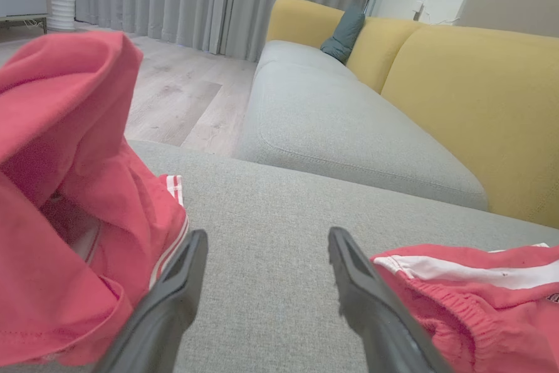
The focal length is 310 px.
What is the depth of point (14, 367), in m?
0.162
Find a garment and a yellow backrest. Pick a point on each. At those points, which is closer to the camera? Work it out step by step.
Garment: at (16, 168), depth ≈ 13.9 cm
Yellow backrest: at (543, 106), depth ≈ 62.9 cm
Compare the depths: 13.9 < 62.9
Answer: garment
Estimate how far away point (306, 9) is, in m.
2.414
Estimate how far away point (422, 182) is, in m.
0.632
